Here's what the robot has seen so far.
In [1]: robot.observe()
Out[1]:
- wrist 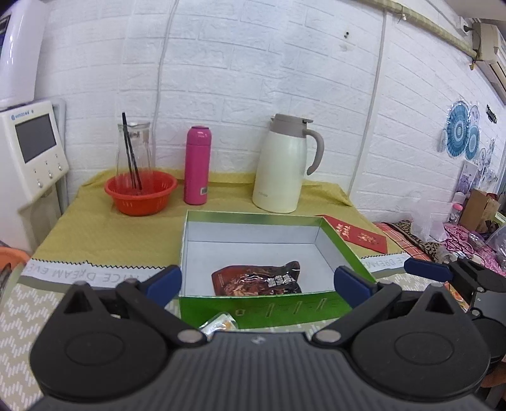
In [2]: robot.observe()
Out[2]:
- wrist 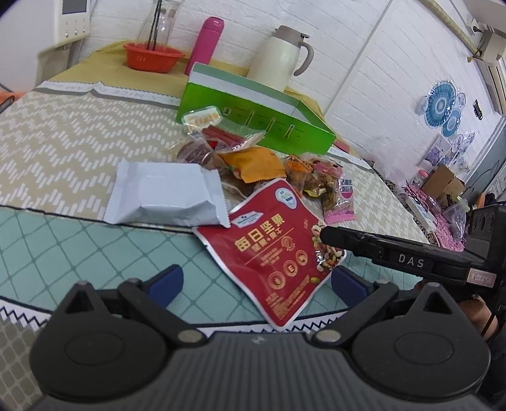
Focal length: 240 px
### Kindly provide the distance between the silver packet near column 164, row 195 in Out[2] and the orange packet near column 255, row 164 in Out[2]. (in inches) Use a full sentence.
The orange packet near column 255, row 164 in Out[2] lies at a distance from the silver packet near column 164, row 195 in Out[2] of about 4.1 inches.

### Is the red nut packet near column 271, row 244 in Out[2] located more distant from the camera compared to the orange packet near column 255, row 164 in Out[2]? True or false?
false

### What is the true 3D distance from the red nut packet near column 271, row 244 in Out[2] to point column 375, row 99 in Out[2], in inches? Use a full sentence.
From the red nut packet near column 271, row 244 in Out[2] to point column 375, row 99 in Out[2] it is 39.1 inches.

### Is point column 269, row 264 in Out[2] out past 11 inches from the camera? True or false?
false

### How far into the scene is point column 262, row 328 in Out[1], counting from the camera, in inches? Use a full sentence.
Point column 262, row 328 in Out[1] is at a depth of 11.5 inches.

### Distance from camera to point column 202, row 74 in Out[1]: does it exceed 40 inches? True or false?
false

